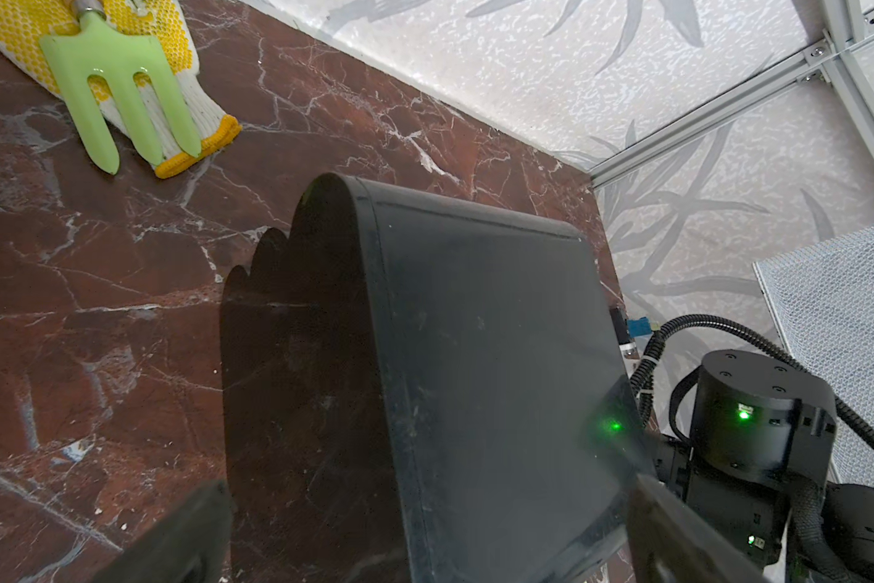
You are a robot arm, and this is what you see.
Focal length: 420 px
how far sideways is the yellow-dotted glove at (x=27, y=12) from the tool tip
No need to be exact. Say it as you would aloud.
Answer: twenty-five centimetres to the left
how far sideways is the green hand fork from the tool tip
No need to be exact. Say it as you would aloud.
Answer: twenty-two centimetres to the left
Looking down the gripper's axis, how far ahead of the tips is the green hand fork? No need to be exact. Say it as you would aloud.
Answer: twenty-five centimetres
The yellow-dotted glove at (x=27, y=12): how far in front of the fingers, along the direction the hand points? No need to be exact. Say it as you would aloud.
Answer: twenty-four centimetres
